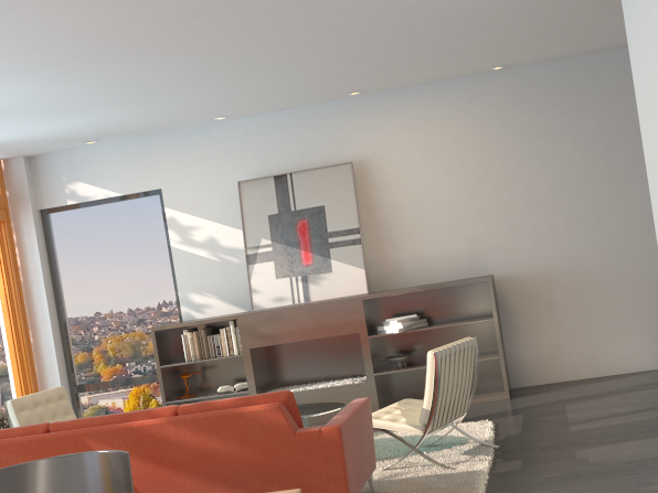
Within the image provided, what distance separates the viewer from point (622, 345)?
9477 mm

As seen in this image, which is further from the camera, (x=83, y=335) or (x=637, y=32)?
(x=83, y=335)

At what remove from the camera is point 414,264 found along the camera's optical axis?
32.4 feet

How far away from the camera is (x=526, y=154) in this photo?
9655mm

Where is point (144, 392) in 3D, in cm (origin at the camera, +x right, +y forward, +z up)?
(-198, 1055, -157)

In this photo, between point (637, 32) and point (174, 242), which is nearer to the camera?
point (637, 32)

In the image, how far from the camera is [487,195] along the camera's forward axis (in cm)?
973

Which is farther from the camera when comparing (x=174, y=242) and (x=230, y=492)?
(x=174, y=242)

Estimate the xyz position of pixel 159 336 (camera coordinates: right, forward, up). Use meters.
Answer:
(-1.69, 9.82, -0.91)

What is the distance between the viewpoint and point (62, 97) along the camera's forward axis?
26.2 feet

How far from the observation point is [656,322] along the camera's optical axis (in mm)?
9413

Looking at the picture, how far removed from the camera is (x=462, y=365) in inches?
265

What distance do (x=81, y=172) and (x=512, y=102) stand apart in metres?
4.59

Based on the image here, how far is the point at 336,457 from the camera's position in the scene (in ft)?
16.9

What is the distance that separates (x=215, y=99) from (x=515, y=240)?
10.5ft

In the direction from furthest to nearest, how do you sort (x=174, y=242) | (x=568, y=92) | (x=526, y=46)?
(x=174, y=242), (x=568, y=92), (x=526, y=46)

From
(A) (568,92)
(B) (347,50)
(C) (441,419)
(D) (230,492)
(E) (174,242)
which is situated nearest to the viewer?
(D) (230,492)

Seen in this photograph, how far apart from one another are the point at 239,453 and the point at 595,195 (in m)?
5.52

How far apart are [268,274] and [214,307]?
0.82m

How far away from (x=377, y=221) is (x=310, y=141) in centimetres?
106

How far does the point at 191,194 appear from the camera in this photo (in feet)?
34.0

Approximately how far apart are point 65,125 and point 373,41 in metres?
3.21

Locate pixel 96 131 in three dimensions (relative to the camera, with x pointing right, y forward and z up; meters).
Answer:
(-2.27, 9.76, 1.12)
